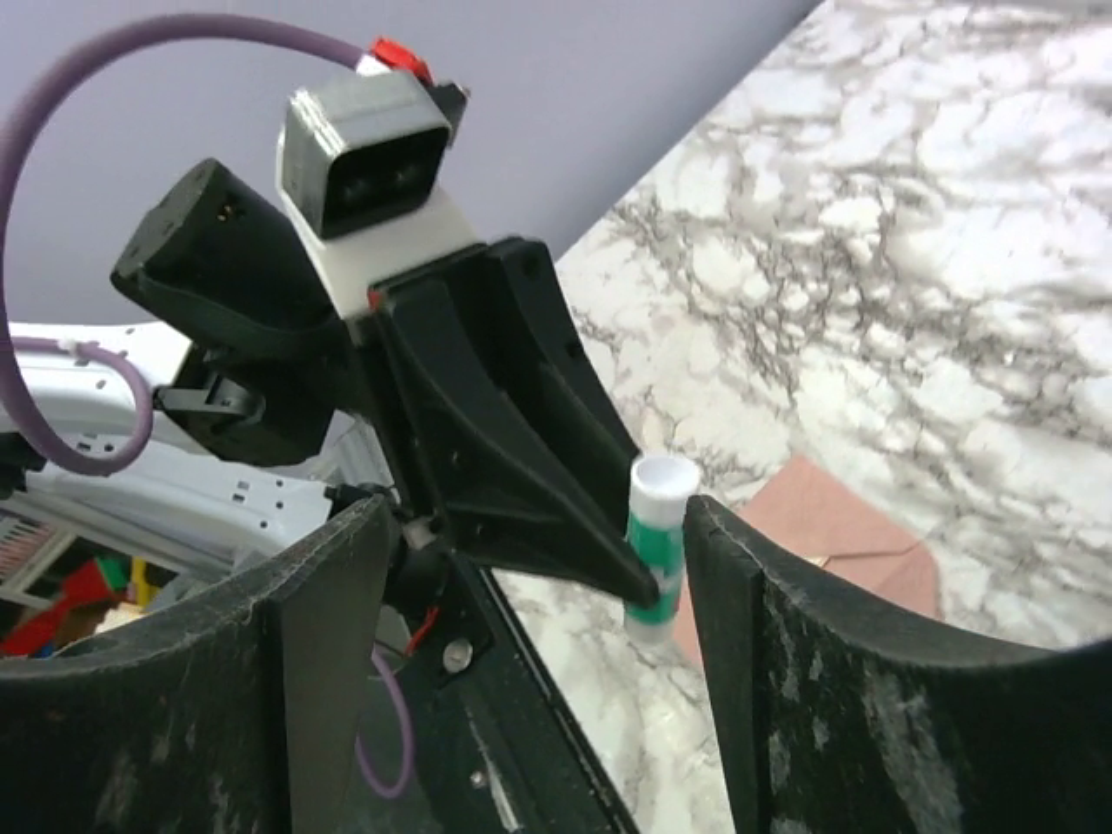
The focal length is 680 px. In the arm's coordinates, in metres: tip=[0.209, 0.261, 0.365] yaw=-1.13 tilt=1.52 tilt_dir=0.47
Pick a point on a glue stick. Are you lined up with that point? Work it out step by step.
Glue stick: at (662, 478)
Going straight down, the gripper lands at: (864, 767)
Error right in the picture ~ 0.011 m (as if seen from straight overhead; perspective puts the point's pixel left of the landing spot)
Error up in the picture ~ 0.031 m
Picture right, in the arm's axes = (cos(yaw), sin(yaw)) = (cos(-1.13), sin(-1.13)) = (0.427, -0.904)
Picture up, in the arm's axes = (-sin(yaw), cos(yaw)) = (0.904, 0.427)
Move = error right * picture right + error up * picture up = 0.011 * (0.427, -0.904) + 0.031 * (0.904, 0.427) = (0.033, 0.003) m
New position = tip + move = (0.209, 0.261) + (0.033, 0.003) = (0.242, 0.264) m
Distance to move = sqrt(0.033**2 + 0.003**2) = 0.033 m
Lined up (within 0.02 m)? 0.033 >= 0.02, so no
